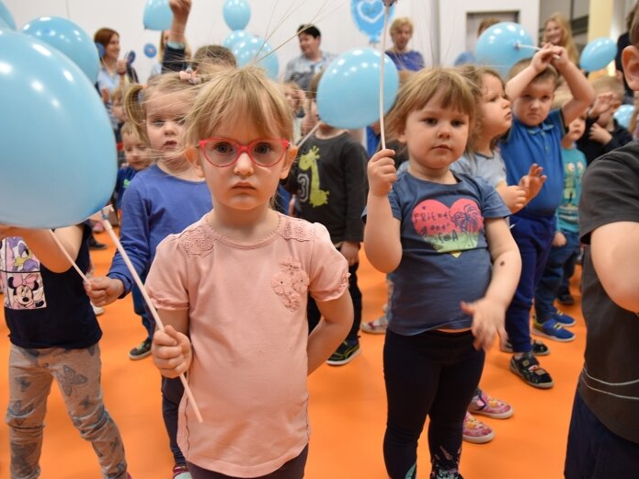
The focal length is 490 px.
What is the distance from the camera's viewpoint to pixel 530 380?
193 centimetres

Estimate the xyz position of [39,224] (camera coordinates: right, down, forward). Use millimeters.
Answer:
(-383, -20, 665)

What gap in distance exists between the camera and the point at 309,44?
4.04m

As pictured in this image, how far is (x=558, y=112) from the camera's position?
190 cm

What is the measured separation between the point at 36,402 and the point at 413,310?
978mm

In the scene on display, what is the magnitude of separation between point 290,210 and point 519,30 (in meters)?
1.89

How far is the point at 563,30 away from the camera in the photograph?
312 centimetres

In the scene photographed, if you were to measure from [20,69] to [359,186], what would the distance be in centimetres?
152

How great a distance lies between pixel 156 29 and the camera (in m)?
2.98

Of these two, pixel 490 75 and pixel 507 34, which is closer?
pixel 490 75

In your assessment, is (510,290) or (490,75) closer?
(510,290)

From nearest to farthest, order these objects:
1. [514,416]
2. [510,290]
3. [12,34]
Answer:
[12,34], [510,290], [514,416]

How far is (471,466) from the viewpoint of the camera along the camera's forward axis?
151 cm

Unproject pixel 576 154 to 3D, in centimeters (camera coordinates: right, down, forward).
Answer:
(115, -38, 225)

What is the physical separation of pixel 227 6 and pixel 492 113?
2907 millimetres

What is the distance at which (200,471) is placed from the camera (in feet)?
2.76

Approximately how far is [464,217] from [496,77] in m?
0.65

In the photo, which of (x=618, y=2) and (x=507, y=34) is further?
(x=618, y=2)

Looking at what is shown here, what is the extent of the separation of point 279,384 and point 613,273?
52 cm

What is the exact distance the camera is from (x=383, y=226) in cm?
104

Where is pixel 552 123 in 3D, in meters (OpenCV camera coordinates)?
(0.88, -0.44, 1.90)

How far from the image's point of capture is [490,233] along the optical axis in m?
1.18

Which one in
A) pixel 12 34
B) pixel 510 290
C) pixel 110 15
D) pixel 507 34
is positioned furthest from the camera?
pixel 110 15
